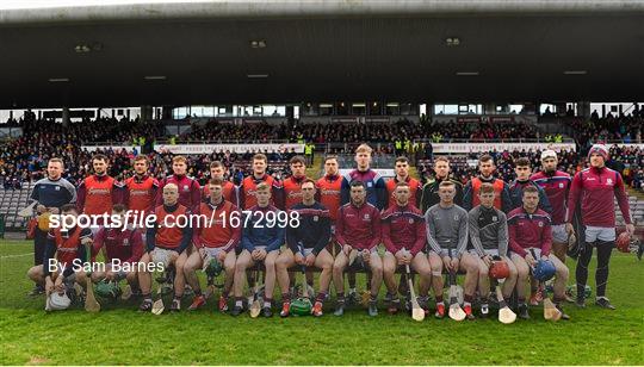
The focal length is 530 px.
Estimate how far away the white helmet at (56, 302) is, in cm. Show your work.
Edges: (45, 301), (71, 301)
Physical size ≈ 31.3 cm
Size in pixels = 71 - 45 = 26 px
Depth = focal length · physical size / size in pixels = 530 · 31.3 / 26 = 638.0 cm
